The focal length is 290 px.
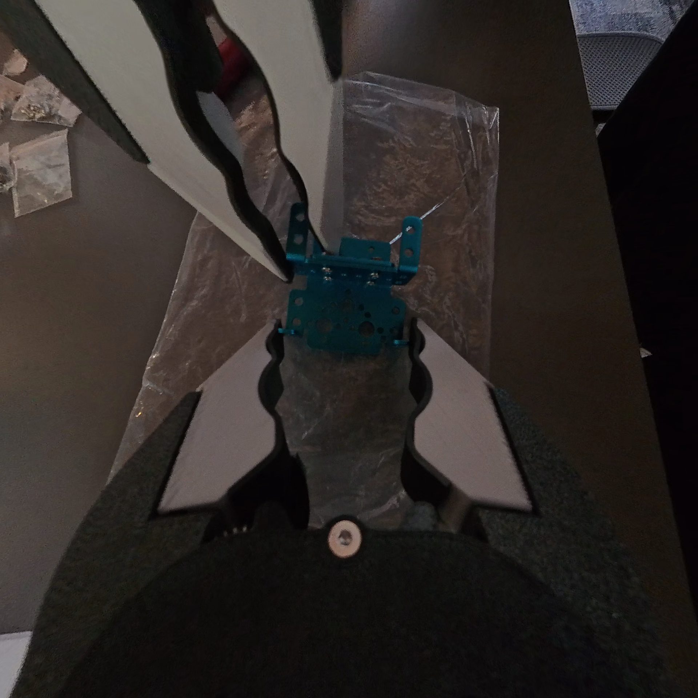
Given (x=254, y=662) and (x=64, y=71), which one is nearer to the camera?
(x=254, y=662)

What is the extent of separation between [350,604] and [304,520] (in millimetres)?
102

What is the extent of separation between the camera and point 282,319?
0.159 meters

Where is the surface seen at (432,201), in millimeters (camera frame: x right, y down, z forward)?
(49, -87, 172)

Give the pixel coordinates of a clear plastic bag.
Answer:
(434, 170)

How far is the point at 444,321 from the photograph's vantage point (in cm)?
15.5

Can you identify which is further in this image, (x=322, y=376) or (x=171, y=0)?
(x=322, y=376)

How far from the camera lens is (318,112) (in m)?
0.091

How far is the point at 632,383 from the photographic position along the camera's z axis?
142mm

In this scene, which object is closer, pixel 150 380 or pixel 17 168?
pixel 150 380

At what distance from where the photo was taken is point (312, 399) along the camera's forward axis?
14.9 centimetres

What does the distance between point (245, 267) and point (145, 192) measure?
0.088m

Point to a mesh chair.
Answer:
(619, 56)

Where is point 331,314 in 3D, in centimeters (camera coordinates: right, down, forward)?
(-0.9, -1.7, 14.5)

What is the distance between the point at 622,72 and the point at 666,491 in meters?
0.391

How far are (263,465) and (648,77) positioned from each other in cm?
29.4

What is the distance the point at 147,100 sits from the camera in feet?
0.284

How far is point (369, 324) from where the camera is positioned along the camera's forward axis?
0.489 feet

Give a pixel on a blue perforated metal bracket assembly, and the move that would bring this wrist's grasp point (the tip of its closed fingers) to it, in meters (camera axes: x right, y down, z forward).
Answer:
(345,313), offset (-0.002, -0.003, -0.007)

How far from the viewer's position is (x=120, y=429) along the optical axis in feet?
0.493
